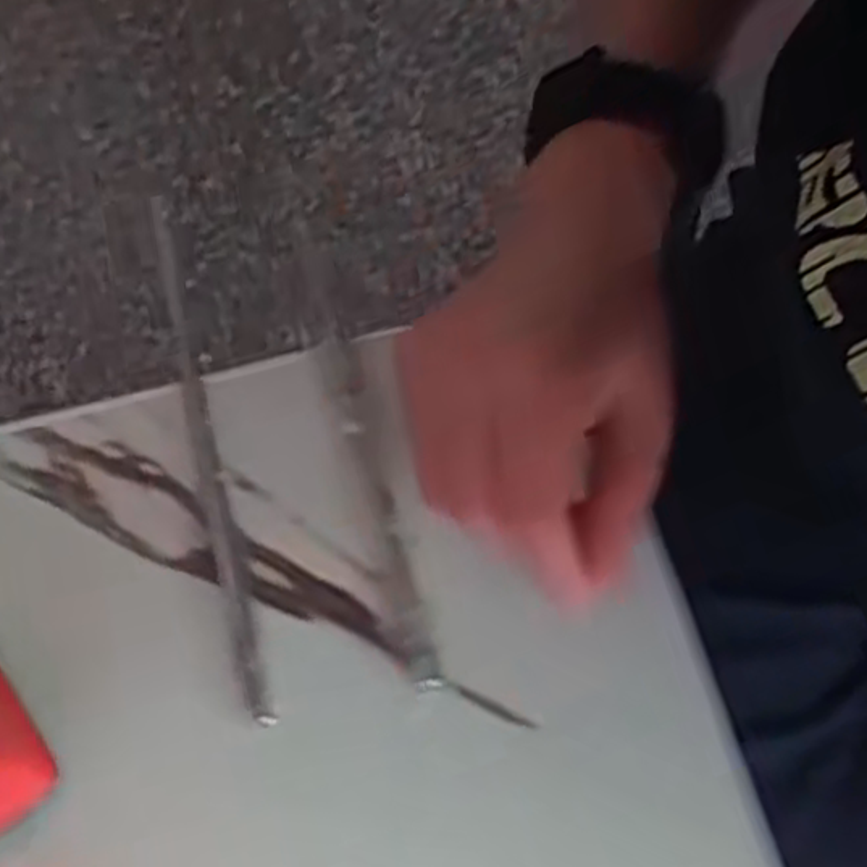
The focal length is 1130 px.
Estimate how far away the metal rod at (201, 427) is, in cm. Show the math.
Edge pixels: (151, 199), (265, 724)
Actual size ≈ 17.4 cm
Apparent size = √((265 - 151)² + (724 - 199)²) = 537 px
Distance = focal length × actual size / apparent size = 1130 × 17.4 / 537 = 36.6 cm
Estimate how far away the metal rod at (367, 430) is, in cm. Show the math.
Edge pixels: (304, 226), (426, 689)
Actual size ≈ 15.1 cm
Apparent size = √((426 - 304)² + (689 - 226)²) = 479 px
Distance = focal length × actual size / apparent size = 1130 × 15.1 / 479 = 35.6 cm
